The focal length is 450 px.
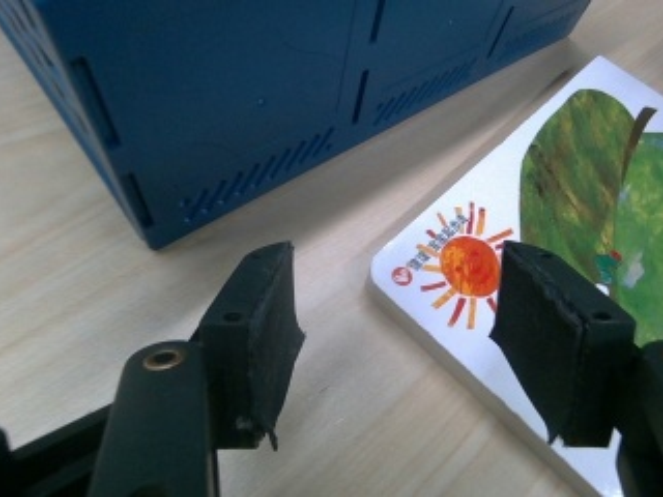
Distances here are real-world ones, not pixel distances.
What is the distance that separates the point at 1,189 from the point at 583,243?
21.5cm

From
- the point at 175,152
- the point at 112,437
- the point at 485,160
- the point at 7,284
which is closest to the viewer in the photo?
the point at 112,437

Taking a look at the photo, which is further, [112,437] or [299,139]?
[299,139]

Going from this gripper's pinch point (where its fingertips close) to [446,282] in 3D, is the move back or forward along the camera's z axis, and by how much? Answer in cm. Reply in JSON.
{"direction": "forward", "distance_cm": 4.2}

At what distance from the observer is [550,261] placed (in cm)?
8.8

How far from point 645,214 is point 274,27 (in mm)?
161

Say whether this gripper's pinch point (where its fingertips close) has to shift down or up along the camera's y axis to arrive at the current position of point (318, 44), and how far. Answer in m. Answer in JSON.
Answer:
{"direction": "up", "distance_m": 0.065}

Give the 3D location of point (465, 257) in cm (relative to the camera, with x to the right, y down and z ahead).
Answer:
(4.8, 0.3, 16.0)

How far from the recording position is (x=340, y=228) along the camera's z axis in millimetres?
173

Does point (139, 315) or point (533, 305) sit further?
point (139, 315)

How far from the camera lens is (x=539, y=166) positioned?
0.184m

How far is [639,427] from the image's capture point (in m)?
0.064

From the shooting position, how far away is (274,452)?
0.437 feet

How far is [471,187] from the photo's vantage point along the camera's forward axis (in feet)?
0.577

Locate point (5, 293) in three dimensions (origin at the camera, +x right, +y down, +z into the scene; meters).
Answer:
(-0.103, 0.014, 0.147)

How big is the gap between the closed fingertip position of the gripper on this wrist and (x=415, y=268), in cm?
4.6

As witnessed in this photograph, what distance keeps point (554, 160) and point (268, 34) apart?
0.440ft

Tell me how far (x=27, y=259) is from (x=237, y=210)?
7.0 cm

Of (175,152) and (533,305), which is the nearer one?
(533,305)

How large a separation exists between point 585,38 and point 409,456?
255mm

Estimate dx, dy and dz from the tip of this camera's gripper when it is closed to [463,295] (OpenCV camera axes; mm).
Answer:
(30, 9, 40)

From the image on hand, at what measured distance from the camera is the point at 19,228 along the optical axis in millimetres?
158

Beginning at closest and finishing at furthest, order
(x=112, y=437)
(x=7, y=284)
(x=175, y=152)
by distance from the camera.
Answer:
(x=112, y=437)
(x=175, y=152)
(x=7, y=284)

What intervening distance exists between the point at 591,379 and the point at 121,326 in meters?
0.133

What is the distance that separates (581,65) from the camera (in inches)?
9.50

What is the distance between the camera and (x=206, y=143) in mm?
130

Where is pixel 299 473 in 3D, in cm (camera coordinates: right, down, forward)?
(-0.9, 6.6, 13.1)
